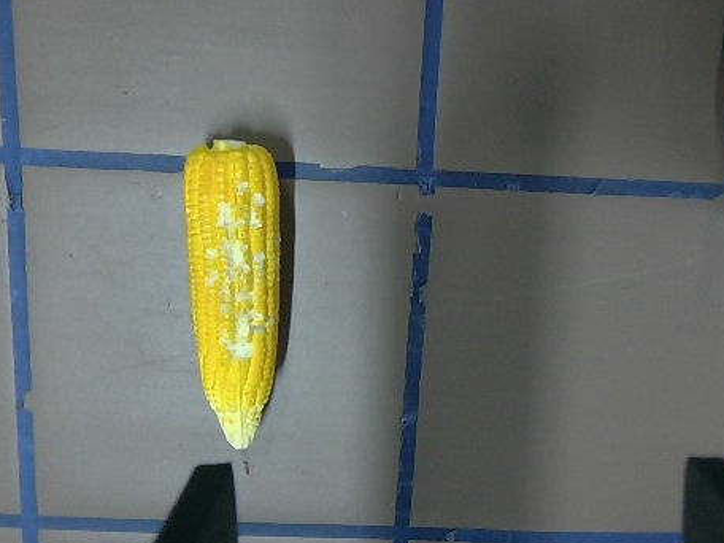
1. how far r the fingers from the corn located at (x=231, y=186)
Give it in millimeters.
254 mm.
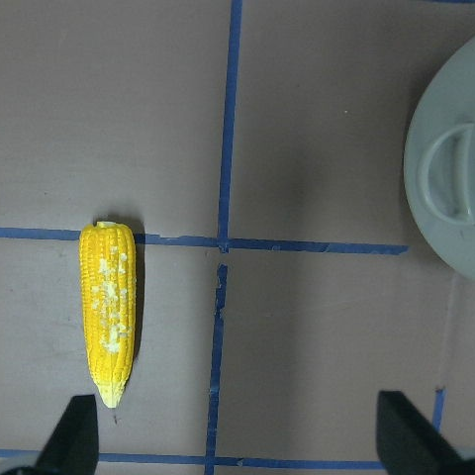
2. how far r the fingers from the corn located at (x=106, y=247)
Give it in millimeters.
264 mm.
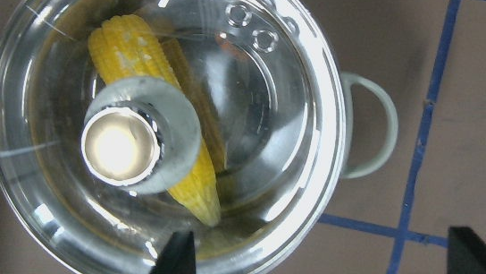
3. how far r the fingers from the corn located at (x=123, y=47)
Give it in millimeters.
225 mm.
